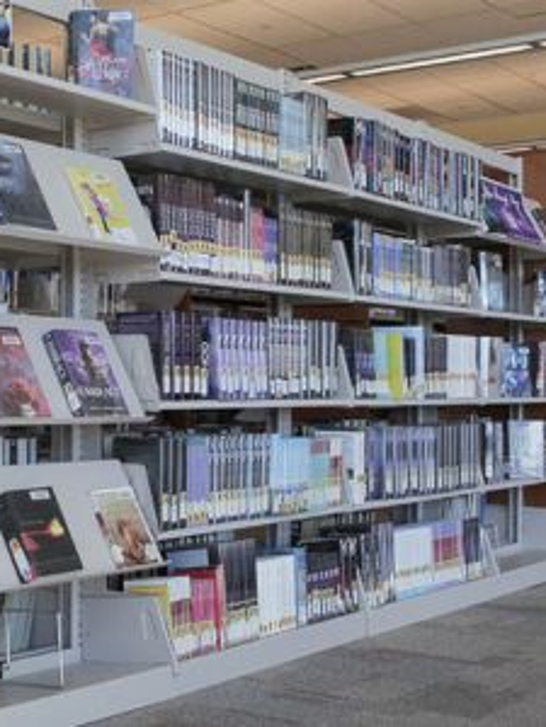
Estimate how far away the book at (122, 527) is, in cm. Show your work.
Edges: (108, 488), (140, 565)
Real span ≈ 23.5 cm
Apparent span = √((140 - 108)² + (565 - 488)²) = 83 px
Focal length ≈ 1240 px
Depth = focal length · real span / apparent span = 1240 · 23.5 / 83 = 351.1 cm
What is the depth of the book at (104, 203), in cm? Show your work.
Edges: (82, 166), (121, 240)
Real span ≈ 23.9 cm
Apparent span = √((121 - 82)² + (240 - 166)²) = 84 px
Depth = focal length · real span / apparent span = 1240 · 23.9 / 84 = 352.8 cm
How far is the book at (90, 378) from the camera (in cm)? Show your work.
Edges: (69, 329), (101, 416)
Real span ≈ 25.7 cm
Apparent span = √((101 - 69)² + (416 - 329)²) = 93 px
Depth = focal length · real span / apparent span = 1240 · 25.7 / 93 = 342.7 cm
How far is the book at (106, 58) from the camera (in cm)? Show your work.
Edges: (102, 9), (102, 92)
Real span ≈ 24.0 cm
Apparent span = 92 - 9 = 83 px
Depth = focal length · real span / apparent span = 1240 · 24.0 / 83 = 358.6 cm
